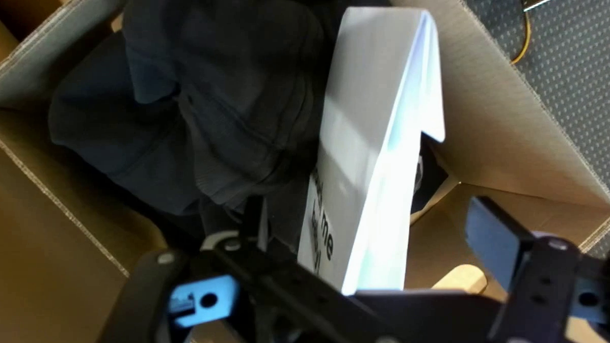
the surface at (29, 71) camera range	10.8 inches
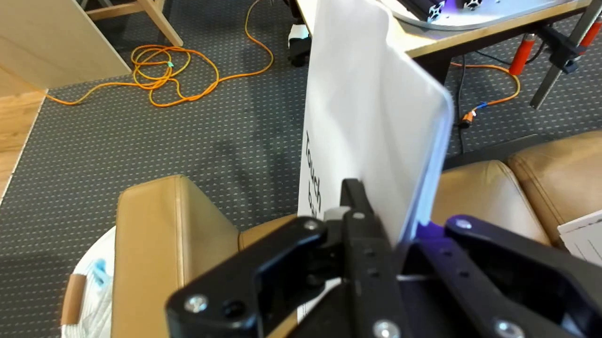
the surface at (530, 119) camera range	47.8 inches
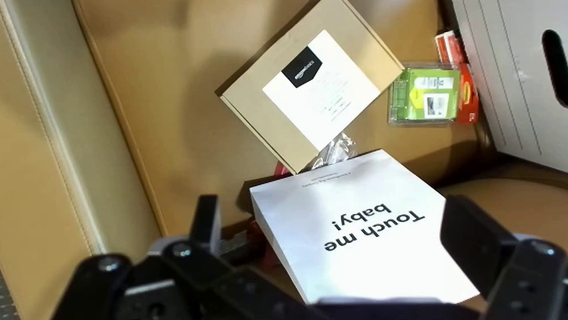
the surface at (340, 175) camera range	25.3 inches
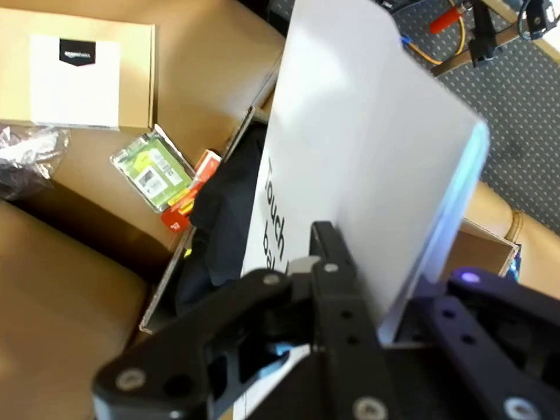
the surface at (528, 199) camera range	55.5 inches
